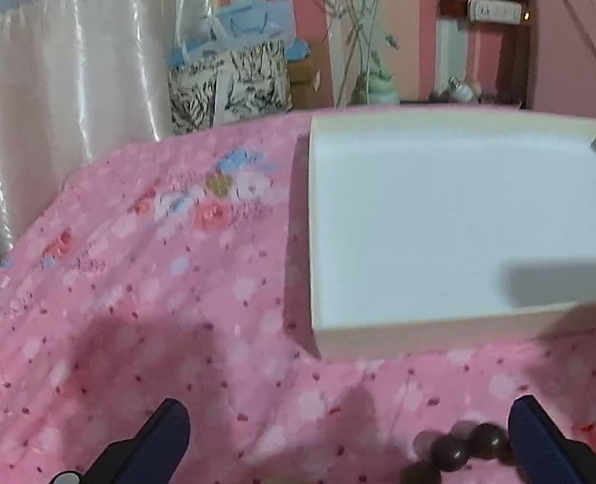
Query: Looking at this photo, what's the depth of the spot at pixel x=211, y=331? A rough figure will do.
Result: about 23 cm
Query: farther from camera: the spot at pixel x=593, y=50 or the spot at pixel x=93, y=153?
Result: the spot at pixel x=593, y=50
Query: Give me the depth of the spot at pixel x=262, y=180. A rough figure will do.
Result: about 34 cm
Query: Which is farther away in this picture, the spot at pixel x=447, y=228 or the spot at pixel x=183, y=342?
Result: the spot at pixel x=447, y=228
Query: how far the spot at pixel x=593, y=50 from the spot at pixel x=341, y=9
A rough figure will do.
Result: about 68 cm
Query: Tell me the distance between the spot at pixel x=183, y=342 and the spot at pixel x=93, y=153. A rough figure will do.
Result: about 40 cm
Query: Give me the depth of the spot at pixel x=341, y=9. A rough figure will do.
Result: about 88 cm
